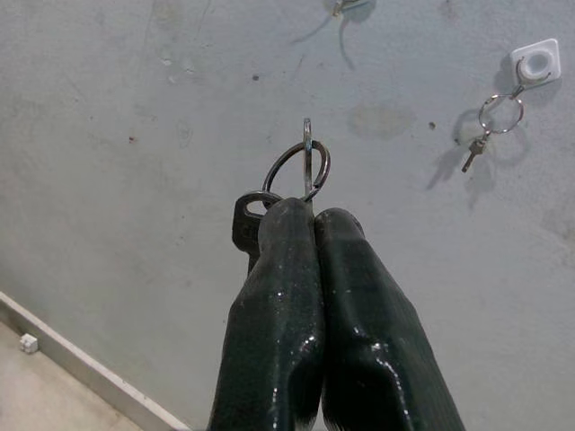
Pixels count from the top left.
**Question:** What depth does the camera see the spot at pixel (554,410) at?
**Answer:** ~0.454 m

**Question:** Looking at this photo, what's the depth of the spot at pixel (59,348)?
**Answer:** ~0.861 m

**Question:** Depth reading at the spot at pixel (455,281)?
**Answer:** ~0.454 m

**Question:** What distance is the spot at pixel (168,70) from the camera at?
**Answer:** ~0.530 m

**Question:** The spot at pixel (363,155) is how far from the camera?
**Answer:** ~0.455 m

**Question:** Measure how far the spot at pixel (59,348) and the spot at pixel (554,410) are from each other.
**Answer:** ~0.965 m

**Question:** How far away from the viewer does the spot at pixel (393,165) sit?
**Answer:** ~0.444 m

